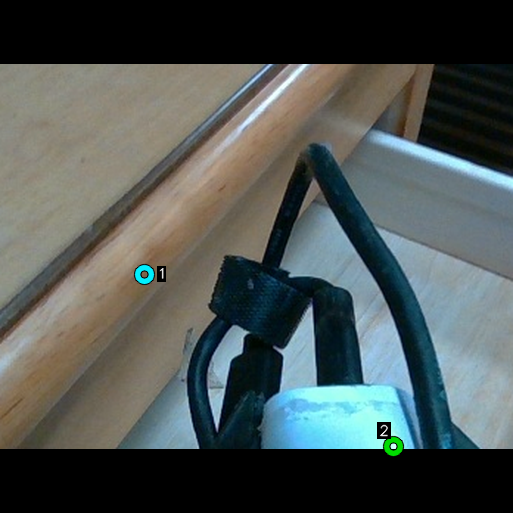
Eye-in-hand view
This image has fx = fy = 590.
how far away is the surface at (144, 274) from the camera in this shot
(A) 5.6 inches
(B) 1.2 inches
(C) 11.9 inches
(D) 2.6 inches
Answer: (A) 5.6 inches
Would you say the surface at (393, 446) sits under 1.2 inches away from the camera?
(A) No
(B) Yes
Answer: (A) No
